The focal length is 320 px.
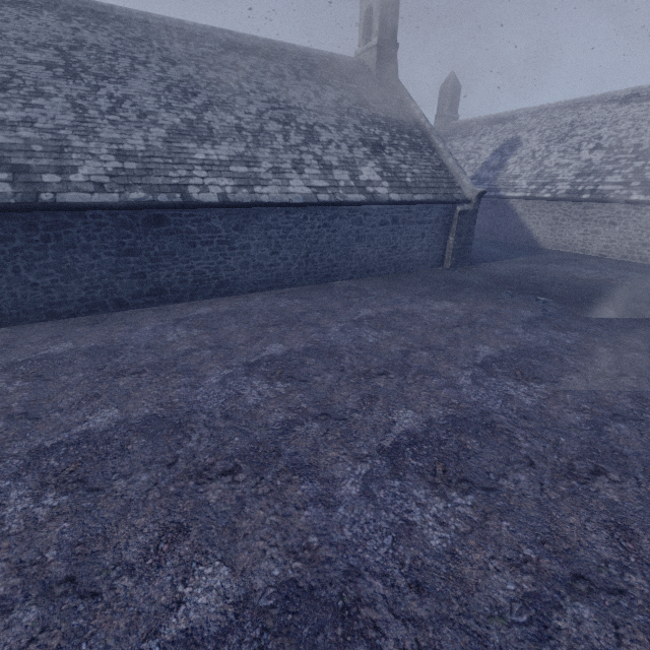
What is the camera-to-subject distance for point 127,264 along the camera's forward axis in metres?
8.91

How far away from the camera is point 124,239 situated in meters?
8.66

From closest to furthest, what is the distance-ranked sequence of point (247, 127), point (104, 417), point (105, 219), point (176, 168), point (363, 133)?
1. point (104, 417)
2. point (105, 219)
3. point (176, 168)
4. point (247, 127)
5. point (363, 133)

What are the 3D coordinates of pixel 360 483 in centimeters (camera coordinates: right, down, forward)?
(43, 194, 397)

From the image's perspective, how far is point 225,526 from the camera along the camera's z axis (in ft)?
11.3

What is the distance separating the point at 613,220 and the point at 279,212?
17693mm

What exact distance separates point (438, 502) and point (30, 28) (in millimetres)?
16319

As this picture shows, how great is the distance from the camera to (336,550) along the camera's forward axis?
3.24 metres

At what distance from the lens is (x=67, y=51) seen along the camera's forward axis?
9.95 meters

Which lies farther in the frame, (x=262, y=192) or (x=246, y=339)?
(x=262, y=192)

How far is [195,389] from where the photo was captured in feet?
18.9

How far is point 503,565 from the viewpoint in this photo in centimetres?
314

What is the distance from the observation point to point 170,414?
5.11 meters

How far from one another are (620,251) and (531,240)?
4.60 m

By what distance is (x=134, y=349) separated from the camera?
7098 mm

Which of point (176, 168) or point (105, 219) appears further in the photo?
point (176, 168)

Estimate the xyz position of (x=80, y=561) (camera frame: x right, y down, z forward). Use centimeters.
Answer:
(-235, 227, 312)

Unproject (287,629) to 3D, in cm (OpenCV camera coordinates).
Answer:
(-30, 249, 266)

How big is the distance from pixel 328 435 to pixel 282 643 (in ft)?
7.81

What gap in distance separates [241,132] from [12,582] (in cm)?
1181

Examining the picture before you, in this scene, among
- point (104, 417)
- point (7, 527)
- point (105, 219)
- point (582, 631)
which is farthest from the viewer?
point (105, 219)

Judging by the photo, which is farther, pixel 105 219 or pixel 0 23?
pixel 0 23

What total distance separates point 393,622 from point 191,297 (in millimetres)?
9297
